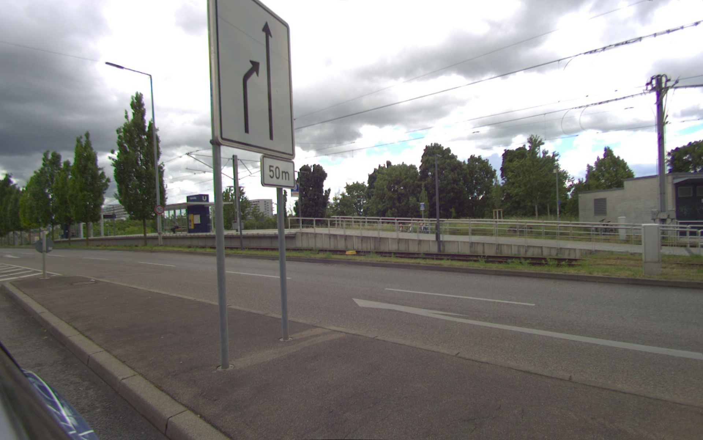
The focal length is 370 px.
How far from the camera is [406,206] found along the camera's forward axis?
141 ft

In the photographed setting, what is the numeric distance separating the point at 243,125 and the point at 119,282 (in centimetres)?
885

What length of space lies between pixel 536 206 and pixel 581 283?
108 feet

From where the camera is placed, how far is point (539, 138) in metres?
30.2

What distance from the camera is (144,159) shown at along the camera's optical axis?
25.5m

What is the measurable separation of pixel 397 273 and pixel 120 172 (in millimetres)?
22548

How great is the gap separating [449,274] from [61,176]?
39719 millimetres

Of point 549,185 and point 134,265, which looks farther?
point 549,185

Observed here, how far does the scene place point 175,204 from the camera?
33.3 metres

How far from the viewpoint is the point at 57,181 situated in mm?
35490

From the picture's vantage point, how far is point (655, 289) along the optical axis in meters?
7.47

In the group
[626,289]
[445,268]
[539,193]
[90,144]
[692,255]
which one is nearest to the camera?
[626,289]

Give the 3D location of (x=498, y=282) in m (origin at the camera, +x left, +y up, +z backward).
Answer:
(-3.59, -1.46, -8.62)

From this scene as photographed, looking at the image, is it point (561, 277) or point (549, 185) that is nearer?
point (561, 277)

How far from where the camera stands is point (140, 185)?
25.2m

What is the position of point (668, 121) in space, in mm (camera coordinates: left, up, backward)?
(-14865, 4359, -16849)

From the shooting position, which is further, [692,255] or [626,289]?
[692,255]

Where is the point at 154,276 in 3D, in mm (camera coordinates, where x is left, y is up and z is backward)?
(5965, -1738, -11382)

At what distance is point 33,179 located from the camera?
3890 cm

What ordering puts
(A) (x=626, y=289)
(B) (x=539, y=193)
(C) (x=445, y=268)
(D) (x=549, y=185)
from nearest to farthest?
(A) (x=626, y=289), (C) (x=445, y=268), (B) (x=539, y=193), (D) (x=549, y=185)

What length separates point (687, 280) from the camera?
766cm

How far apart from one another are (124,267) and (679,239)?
20.2 m

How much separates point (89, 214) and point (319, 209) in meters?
31.0
